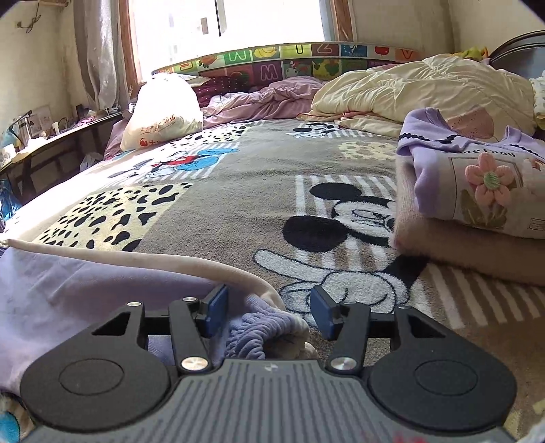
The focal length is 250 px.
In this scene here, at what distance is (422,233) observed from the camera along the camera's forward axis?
7.31 inches

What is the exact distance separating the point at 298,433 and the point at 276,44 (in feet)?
5.201

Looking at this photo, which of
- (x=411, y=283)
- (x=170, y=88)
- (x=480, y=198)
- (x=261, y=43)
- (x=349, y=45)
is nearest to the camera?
(x=480, y=198)

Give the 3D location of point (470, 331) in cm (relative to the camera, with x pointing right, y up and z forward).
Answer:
(14.3, -7.2, 12.6)

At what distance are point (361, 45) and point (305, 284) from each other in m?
1.522

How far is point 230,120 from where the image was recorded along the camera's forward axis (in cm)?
102.5

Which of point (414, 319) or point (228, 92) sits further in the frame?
point (228, 92)

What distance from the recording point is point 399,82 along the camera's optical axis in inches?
21.45

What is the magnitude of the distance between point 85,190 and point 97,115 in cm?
128.3

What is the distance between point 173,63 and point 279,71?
0.688 metres

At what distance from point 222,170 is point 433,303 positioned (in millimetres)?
405

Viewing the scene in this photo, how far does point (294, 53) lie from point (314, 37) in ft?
0.775

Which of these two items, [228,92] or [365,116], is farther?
[228,92]

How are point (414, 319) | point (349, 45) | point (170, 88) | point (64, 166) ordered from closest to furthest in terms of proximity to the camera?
point (414, 319), point (170, 88), point (349, 45), point (64, 166)

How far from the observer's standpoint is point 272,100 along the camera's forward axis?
40.75 inches

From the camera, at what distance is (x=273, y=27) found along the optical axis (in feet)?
4.014

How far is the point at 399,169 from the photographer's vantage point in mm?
273

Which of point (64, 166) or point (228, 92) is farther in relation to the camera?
point (64, 166)

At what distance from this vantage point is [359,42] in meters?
1.132

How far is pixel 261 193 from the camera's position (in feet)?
1.150

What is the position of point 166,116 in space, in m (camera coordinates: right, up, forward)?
(-0.404, 0.448, 0.867)

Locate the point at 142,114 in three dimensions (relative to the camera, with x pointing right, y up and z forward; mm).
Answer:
(-553, 505, 925)

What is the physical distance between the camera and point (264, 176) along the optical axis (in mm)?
412
